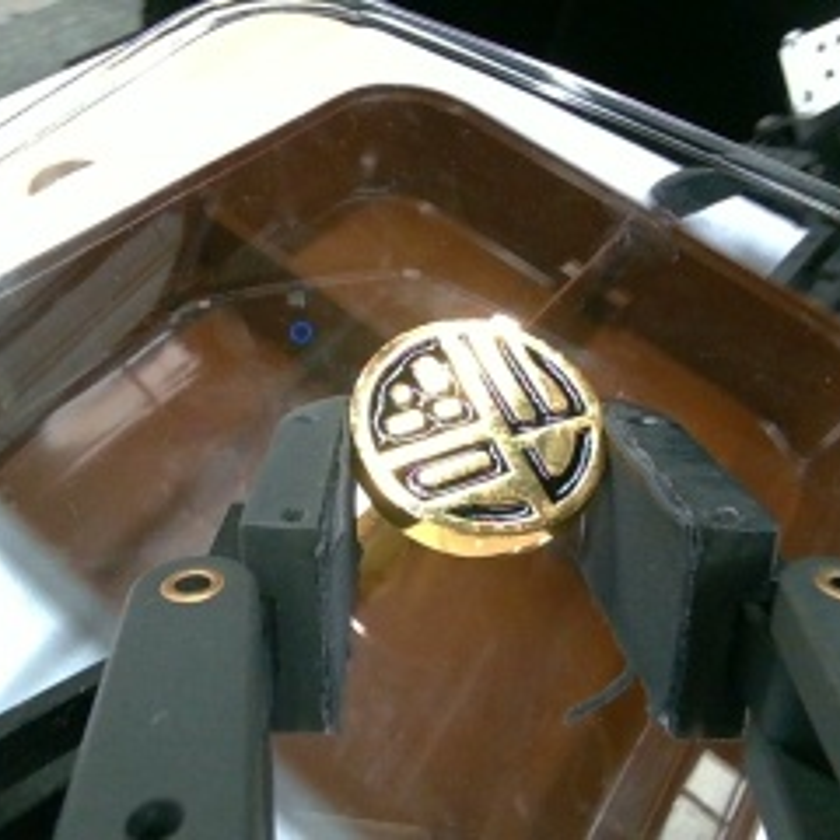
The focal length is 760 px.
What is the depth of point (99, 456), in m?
0.27
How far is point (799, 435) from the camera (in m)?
0.32
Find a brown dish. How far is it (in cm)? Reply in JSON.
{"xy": [785, 351], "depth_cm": 31.1}
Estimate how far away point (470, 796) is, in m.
0.23
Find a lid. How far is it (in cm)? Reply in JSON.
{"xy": [190, 106], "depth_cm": 40.1}
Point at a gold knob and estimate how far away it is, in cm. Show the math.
Pixel: (477, 428)
Endpoints: (351, 435), (603, 435)
Apparent size = 603 - 351 = 252 px
Real size ≈ 3.2 cm
Depth = focal length × real size / apparent size = 760 × 3.2 / 252 = 9.7 cm
